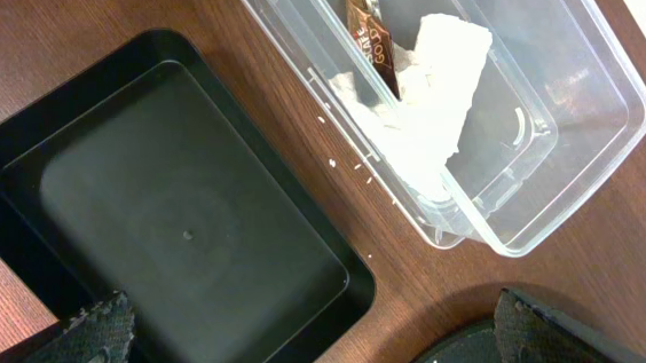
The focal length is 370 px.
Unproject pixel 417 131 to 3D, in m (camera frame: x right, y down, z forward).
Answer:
(0.066, -0.036, 0.262)

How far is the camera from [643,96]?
0.961 ft

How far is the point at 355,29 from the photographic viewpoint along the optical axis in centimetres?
31.7

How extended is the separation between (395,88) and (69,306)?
296mm

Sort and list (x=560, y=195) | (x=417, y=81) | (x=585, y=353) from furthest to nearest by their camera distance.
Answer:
(x=417, y=81), (x=560, y=195), (x=585, y=353)

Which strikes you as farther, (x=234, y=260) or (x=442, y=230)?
(x=442, y=230)

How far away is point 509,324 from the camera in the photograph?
0.293 ft

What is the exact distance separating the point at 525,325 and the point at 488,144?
32.5 cm

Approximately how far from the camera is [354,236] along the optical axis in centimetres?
34.1

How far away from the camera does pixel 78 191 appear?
0.287 meters

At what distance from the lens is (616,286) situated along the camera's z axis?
414mm

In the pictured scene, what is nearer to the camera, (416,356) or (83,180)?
(83,180)

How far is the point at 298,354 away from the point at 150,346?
119mm

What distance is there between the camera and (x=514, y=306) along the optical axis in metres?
0.086

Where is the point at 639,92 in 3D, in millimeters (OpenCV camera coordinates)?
(249, -70, 293)

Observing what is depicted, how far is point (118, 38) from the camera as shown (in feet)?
0.977

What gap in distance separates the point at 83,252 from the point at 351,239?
220 mm

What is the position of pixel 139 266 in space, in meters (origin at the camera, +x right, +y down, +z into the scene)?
(-0.148, 0.068, 0.296)

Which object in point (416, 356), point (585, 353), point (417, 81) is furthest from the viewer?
point (416, 356)

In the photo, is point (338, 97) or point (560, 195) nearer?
point (560, 195)

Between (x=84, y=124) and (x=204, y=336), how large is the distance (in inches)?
7.74

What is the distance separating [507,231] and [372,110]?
14.2cm

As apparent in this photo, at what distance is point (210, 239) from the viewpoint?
1.016 feet
